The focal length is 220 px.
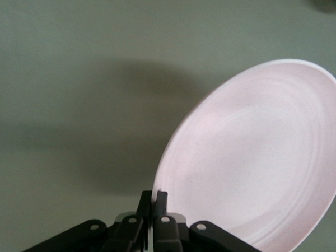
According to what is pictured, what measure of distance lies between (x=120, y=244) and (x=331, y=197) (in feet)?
0.734

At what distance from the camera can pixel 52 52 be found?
258mm

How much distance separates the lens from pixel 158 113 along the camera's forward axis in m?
0.307

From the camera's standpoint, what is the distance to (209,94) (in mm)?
149

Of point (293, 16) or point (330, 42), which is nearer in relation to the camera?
point (293, 16)

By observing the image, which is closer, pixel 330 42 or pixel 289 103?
pixel 289 103

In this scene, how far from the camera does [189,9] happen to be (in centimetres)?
27.5

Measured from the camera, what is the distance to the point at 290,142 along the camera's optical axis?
206 mm

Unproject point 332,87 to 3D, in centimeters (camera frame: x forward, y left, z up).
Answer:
(17.7, -13.5, 3.2)

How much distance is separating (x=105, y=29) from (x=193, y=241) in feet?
0.817

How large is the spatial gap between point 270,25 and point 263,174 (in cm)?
21.6

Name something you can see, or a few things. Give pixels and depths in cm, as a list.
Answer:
- pink plate [255,161]: 20.2 cm

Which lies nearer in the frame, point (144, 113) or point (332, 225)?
point (144, 113)

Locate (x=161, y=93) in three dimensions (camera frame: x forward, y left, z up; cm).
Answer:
(29.9, 0.9, 4.4)

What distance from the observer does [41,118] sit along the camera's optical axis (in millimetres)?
276

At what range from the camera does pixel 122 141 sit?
1.009 ft

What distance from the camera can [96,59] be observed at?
0.270m

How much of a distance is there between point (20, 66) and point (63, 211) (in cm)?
21.1
